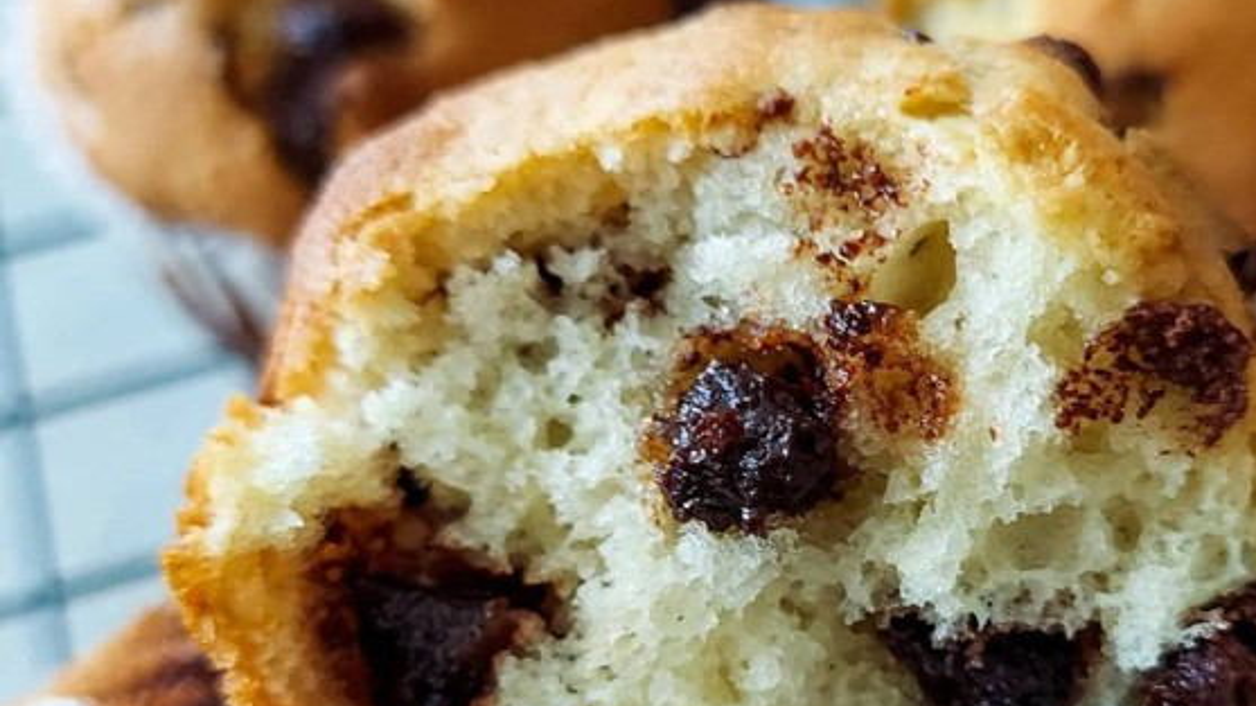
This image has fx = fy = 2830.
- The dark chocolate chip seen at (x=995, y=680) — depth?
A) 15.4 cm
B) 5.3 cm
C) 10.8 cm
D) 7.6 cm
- A
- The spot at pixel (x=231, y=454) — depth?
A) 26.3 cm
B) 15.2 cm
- B
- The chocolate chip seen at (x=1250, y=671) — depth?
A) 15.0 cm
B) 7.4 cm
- A
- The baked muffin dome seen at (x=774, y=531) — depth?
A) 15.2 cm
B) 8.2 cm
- A
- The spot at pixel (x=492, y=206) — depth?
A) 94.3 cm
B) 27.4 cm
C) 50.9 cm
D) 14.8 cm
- D
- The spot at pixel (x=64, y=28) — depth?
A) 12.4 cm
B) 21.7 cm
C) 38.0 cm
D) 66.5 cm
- B
